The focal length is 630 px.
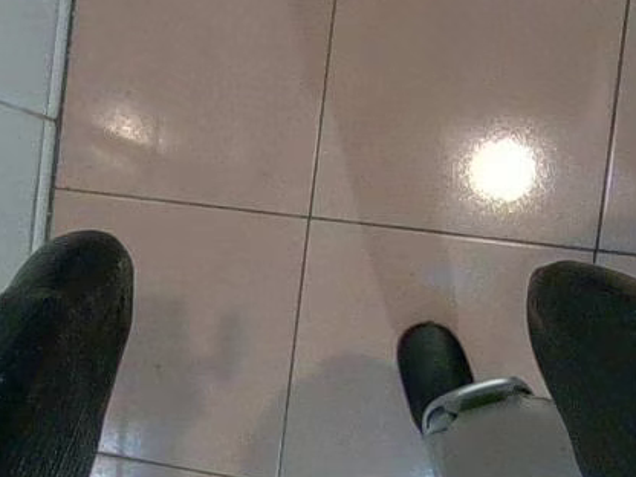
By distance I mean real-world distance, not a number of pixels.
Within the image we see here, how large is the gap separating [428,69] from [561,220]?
20.6cm

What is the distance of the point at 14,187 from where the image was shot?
62.9 cm

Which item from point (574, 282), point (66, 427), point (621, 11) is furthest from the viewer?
point (621, 11)

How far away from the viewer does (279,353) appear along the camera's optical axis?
680mm

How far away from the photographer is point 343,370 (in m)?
0.673

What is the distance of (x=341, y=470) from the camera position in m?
0.678

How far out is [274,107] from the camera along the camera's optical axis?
67.3 centimetres

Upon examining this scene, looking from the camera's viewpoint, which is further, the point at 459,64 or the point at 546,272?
the point at 459,64

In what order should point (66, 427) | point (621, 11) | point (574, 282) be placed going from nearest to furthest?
point (66, 427) < point (574, 282) < point (621, 11)

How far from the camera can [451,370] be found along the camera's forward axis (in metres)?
0.630

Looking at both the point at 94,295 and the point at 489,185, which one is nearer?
the point at 94,295

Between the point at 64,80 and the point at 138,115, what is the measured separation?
3.78 inches

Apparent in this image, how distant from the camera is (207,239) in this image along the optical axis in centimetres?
68.6

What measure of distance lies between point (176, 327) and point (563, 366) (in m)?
0.634

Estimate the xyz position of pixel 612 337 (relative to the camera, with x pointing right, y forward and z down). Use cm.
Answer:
(3.7, 8.1, 1.3)

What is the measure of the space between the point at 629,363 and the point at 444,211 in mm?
587

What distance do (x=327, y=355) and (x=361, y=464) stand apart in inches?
4.82

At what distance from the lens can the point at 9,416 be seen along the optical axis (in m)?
0.060

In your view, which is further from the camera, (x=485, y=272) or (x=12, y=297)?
(x=485, y=272)

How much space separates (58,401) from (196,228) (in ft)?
2.061

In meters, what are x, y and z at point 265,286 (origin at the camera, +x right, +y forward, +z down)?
(-0.058, 0.680, 0.052)

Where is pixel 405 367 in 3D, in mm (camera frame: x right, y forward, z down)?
(90, 651, 134)

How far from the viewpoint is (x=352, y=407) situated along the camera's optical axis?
674 millimetres
